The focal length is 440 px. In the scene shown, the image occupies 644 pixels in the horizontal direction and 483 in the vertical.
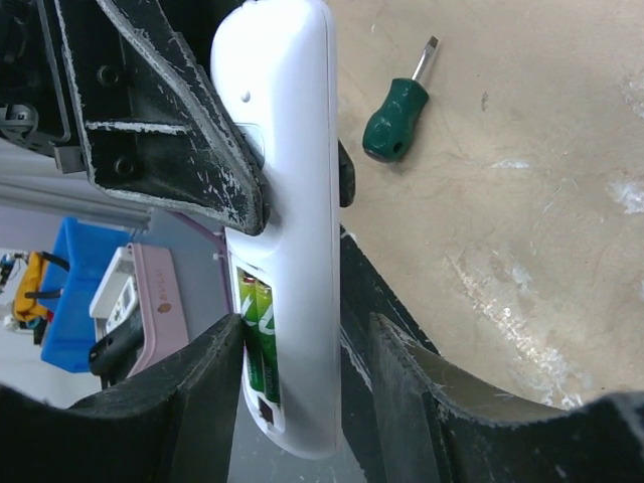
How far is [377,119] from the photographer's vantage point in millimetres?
320

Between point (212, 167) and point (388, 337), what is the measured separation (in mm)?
64

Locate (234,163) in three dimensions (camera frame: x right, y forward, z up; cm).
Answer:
(-2.1, 10.7, 1.9)

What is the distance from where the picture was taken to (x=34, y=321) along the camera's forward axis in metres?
1.114

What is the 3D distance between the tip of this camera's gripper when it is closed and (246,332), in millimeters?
21

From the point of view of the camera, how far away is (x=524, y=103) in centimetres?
27.0

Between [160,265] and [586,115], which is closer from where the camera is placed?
[586,115]

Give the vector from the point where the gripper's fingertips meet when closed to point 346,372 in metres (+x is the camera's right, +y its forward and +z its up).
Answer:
(0.025, 0.198, -0.076)

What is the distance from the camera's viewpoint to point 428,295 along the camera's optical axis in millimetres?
302

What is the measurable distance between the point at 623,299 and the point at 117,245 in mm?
719

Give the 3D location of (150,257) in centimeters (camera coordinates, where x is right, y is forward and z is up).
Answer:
(-24.5, 61.6, -2.2)

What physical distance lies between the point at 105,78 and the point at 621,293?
24.4 cm

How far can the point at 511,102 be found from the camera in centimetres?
27.6

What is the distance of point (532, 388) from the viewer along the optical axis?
0.241 meters

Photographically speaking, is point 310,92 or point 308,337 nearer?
point 310,92

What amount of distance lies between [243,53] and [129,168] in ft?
0.229

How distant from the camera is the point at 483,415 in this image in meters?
0.063

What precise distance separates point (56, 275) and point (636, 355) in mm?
862

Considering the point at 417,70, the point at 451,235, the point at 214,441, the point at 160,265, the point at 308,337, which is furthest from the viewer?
the point at 160,265

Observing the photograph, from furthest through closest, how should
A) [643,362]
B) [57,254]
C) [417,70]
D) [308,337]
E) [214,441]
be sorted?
1. [57,254]
2. [417,70]
3. [643,362]
4. [308,337]
5. [214,441]

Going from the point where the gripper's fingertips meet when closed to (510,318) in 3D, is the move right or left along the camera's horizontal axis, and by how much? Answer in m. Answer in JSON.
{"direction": "right", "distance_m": 0.115}

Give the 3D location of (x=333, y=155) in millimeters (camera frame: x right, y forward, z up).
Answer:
(3, 113, 22)

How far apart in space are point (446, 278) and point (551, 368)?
8.3cm

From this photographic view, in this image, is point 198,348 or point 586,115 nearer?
point 198,348

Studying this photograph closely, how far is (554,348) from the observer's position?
0.236 meters

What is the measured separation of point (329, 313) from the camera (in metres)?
0.127

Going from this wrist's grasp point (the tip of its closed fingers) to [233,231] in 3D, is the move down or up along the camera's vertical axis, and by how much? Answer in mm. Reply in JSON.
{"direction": "up", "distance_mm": 31}
